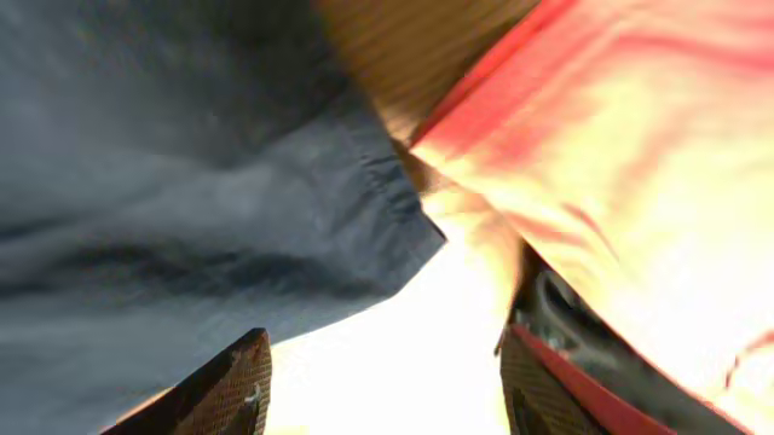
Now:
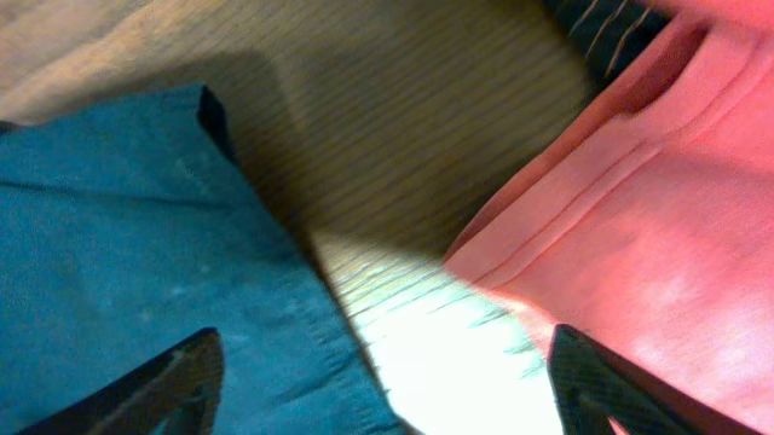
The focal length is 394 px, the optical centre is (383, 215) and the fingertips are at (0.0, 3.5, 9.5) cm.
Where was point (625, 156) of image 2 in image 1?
[577, 46]
